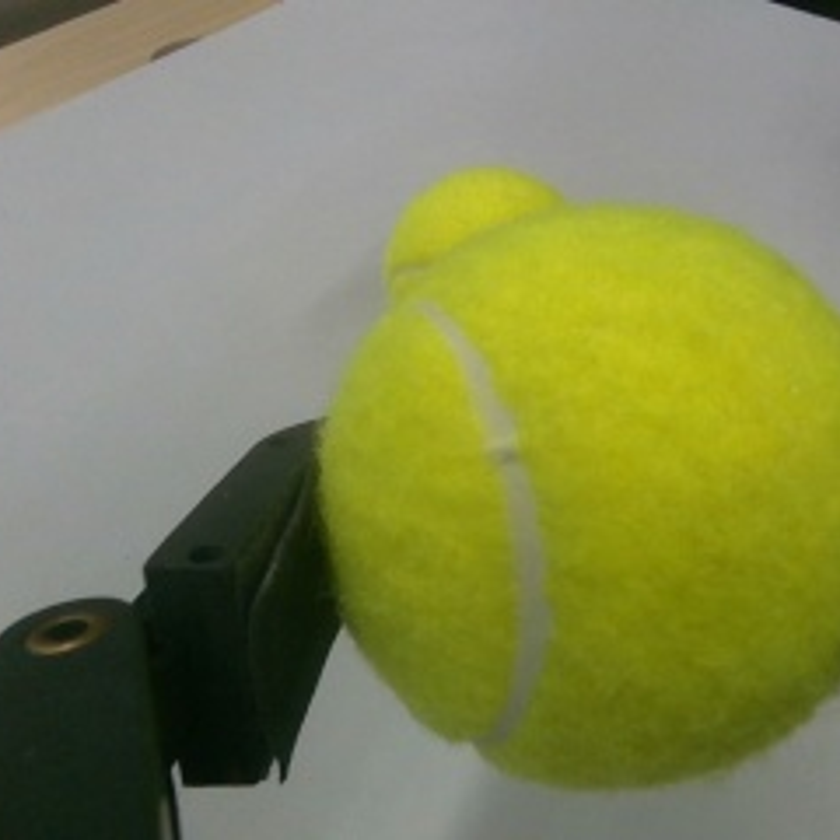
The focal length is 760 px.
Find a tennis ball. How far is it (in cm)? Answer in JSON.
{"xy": [617, 474], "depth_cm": 6.3}
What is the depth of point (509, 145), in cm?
34.9
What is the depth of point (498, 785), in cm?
18.1
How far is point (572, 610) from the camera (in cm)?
6.7
